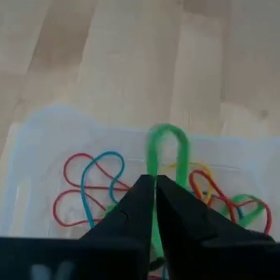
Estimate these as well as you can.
A string stretched from the surface at (108, 117) to the bin seen at (213, 151) would measure 9.9 centimeters.
The bin seen at (213, 151) is at a depth of 23.1 centimeters.
From the lens, the surface at (115, 177) is about 20.7 centimeters away.
When the surface at (148, 210) and the surface at (248, 187) are compared by distance to the camera, the closer is the surface at (148, 210).
The estimated depth of the surface at (88, 123) from the camera is 22.3 centimeters.
When the surface at (220, 215) and the surface at (108, 117) are compared by distance to the camera, the closer is the surface at (220, 215).
The surface at (143, 33) appears at a camera distance of 26.1 centimeters.
The distance of the surface at (143, 33) from the surface at (115, 177) is about 15.3 centimeters.
